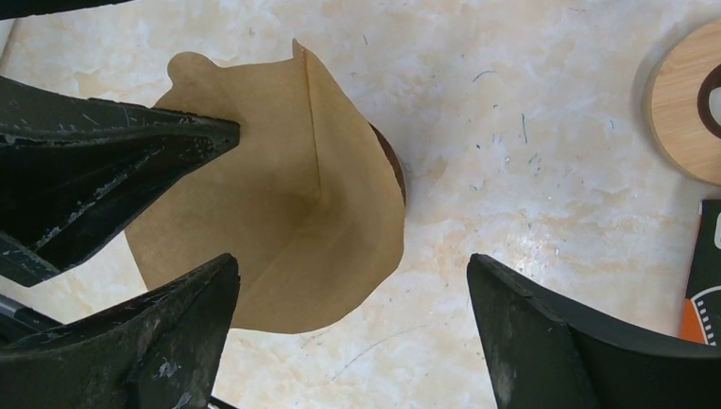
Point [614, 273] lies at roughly 32.1 cm from the camera.
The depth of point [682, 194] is 31.0 cm.
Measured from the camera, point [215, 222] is 18.0 cm away.
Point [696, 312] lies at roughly 29.5 cm from the camera.
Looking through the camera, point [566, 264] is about 32.8 cm away.
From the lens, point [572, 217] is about 32.6 cm away.
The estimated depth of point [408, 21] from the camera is 34.4 cm.
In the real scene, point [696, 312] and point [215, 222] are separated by 34.0 cm, point to point.
